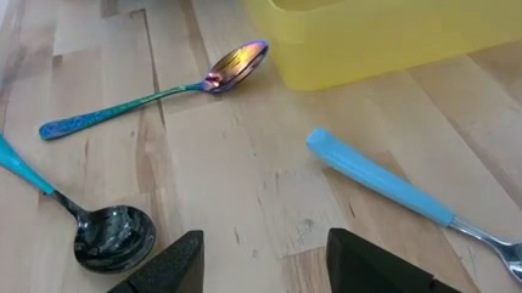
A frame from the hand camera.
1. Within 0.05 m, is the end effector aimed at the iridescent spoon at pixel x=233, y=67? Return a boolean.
true
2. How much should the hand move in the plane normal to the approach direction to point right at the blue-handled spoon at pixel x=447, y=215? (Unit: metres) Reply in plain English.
The alignment correction needed for the blue-handled spoon at pixel x=447, y=215 in the gripper frame is 0.10 m right and 0.03 m down.
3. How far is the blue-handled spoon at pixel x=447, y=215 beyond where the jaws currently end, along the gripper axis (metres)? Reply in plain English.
Only counting the approach direction, the blue-handled spoon at pixel x=447, y=215 is forward of the fingertip plane by 0.09 m.
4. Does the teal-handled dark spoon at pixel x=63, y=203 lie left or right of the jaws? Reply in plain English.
Horizontally, the teal-handled dark spoon at pixel x=63, y=203 is offset from the gripper to the left.
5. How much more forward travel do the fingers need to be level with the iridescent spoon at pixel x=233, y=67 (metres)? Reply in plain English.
Only counting the approach direction, the iridescent spoon at pixel x=233, y=67 is forward of the fingertip plane by 0.19 m.
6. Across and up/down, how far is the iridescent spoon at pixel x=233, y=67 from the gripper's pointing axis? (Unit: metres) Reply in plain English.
The in-plane displacement from the gripper axis to the iridescent spoon at pixel x=233, y=67 amounts to 0.01 m left and 0.03 m up.
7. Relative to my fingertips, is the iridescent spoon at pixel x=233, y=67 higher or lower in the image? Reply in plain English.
The iridescent spoon at pixel x=233, y=67 is higher in the image.
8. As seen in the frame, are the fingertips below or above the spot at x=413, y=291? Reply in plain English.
The fingertips appear above the spot at x=413, y=291 in the frame.
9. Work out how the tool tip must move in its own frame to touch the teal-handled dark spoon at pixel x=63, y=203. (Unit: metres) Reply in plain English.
The TCP reaches the teal-handled dark spoon at pixel x=63, y=203 after a tool-frame translation of 0.11 m left, 0.04 m down and 0.12 m forward.
